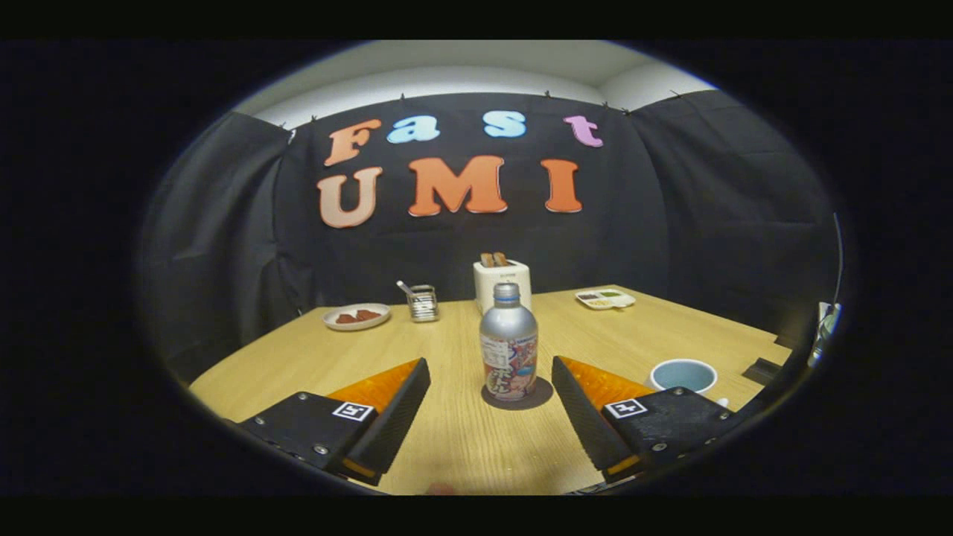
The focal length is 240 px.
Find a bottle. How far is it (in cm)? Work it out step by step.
Location: (508, 344)
Edge pixels: (480, 342), (537, 342)
Apparent span = 537 − 480 = 57 px
Physical span ≈ 5.8 cm
Distance from the camera = focal length × physical span / apparent span = 240 × 5.8 / 57 = 24.4 cm
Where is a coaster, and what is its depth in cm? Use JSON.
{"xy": [546, 391], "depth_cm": 26.0}
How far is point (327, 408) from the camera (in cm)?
6.5
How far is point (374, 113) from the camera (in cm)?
64.0
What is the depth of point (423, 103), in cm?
64.5
